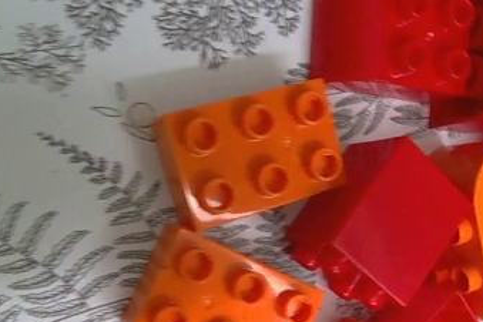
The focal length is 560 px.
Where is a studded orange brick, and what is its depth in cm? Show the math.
Position in the image: (247, 156)
Edges: (237, 98), (264, 208)
Apparent size = sqrt((264 - 237)**2 + (208 - 98)**2) = 113 px
Real size ~ 3.1 cm
Distance from the camera = focal length * real size / apparent size = 560 * 3.1 / 113 = 15.4 cm
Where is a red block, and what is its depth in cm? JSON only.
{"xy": [376, 231], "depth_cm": 15.3}
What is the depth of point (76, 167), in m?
0.153
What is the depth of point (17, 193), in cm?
14.7
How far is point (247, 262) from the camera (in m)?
0.152
